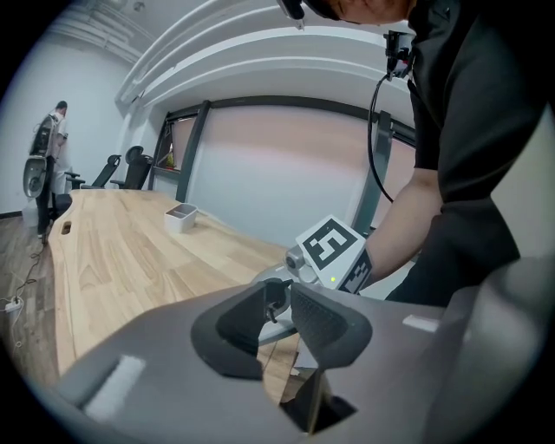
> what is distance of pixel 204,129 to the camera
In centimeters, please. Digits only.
123
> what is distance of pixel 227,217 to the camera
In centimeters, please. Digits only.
122
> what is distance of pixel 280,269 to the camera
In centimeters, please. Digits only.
19
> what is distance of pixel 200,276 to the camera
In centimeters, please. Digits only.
29
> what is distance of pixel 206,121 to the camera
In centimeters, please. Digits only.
121
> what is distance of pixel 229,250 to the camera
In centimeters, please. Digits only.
46
